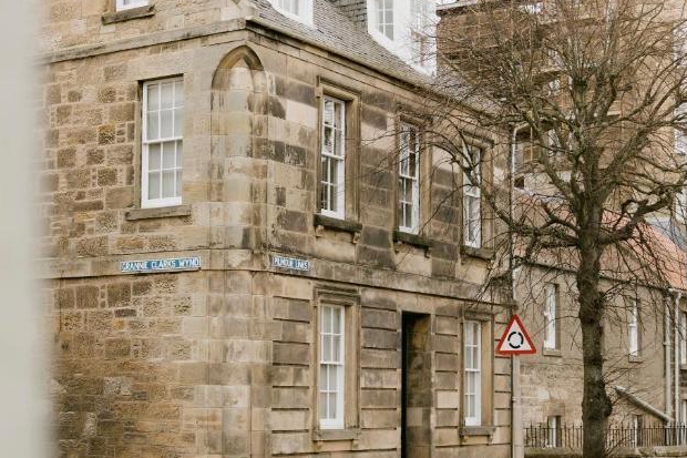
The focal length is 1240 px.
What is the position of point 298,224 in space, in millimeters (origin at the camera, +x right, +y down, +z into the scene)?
(-752, -75, 20815)

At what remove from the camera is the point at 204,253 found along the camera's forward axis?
19556 millimetres

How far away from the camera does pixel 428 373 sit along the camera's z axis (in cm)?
2476

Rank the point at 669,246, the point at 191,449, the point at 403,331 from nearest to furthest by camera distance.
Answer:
the point at 191,449 < the point at 403,331 < the point at 669,246

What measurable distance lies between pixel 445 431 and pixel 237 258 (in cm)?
778

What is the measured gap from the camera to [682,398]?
40268 mm

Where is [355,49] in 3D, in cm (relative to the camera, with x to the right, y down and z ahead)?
(22, -343, 2373)

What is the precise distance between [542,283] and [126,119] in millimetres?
14129

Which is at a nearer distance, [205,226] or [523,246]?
[205,226]

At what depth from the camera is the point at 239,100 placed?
1992 centimetres

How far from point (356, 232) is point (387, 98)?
305 centimetres

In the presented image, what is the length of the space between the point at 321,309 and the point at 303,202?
1924 millimetres

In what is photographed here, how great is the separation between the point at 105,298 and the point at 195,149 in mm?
3073

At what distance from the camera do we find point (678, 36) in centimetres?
2296

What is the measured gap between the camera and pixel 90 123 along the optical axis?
21500mm

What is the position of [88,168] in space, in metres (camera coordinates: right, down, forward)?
(-4.44, -1.06, 21.44)

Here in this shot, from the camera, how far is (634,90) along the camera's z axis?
2212 centimetres

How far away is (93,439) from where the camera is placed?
2057 centimetres

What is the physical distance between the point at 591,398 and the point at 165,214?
7.68m

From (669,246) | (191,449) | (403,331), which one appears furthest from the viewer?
(669,246)

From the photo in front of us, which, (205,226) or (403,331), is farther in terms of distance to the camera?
(403,331)

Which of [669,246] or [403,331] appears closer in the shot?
[403,331]

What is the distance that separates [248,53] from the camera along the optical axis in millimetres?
19945
